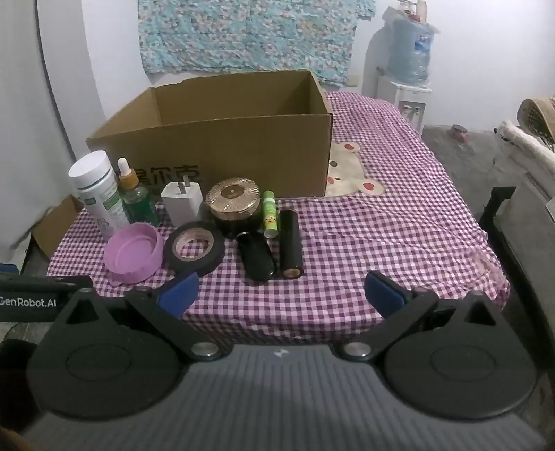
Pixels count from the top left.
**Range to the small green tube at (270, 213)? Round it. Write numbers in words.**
eleven inches

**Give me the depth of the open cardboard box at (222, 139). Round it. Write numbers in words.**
ten inches

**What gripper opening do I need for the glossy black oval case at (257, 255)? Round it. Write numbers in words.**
one inch

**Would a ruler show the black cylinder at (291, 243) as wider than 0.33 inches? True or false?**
true

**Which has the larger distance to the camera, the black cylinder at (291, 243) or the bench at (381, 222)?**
the bench

